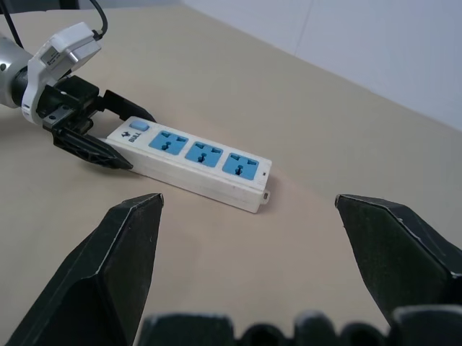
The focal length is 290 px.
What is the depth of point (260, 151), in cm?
39.0
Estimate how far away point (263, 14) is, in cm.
69.7
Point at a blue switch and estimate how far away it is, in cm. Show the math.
Position in the image: (138, 125)
Endpoints: (132, 122), (148, 128)
Size in pixels = √((148 - 132)² + (128 - 122)²) = 17 px
Actual size ≈ 2.0 cm
Distance = focal length · actual size / size in pixels = 290 · 2.0 / 17 = 34.1 cm
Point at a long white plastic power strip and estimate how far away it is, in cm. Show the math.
Position in the image: (229, 176)
Endpoints: (108, 135), (265, 187)
Size in pixels = √((265 - 108)² + (187 - 135)²) = 165 px
Actual size ≈ 17.4 cm
Distance = focal length · actual size / size in pixels = 290 · 17.4 / 165 = 30.6 cm
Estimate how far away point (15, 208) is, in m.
0.26
